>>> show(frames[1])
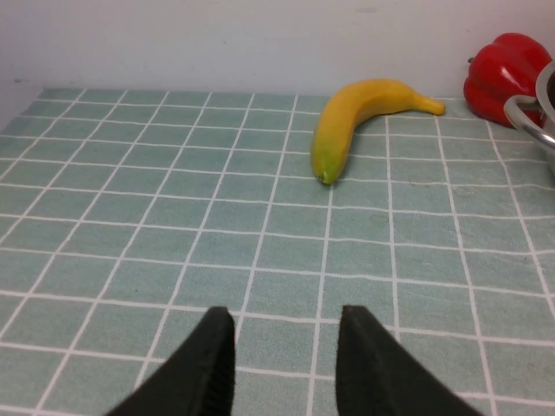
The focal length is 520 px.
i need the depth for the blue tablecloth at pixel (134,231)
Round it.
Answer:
approximately 15 in
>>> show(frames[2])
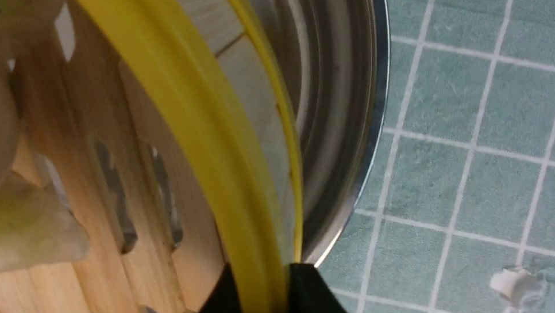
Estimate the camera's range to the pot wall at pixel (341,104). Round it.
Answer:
approximately 9 in
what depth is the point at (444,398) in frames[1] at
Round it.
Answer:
approximately 3 in
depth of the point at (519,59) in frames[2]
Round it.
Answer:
approximately 11 in
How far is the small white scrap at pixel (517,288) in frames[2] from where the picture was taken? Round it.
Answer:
approximately 11 in
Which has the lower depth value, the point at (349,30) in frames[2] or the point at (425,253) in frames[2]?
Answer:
the point at (349,30) in frames[2]
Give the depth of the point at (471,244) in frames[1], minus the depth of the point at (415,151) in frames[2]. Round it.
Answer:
3 in
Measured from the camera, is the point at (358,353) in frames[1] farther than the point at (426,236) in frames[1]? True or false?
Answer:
false
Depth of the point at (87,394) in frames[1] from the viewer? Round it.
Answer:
approximately 11 in
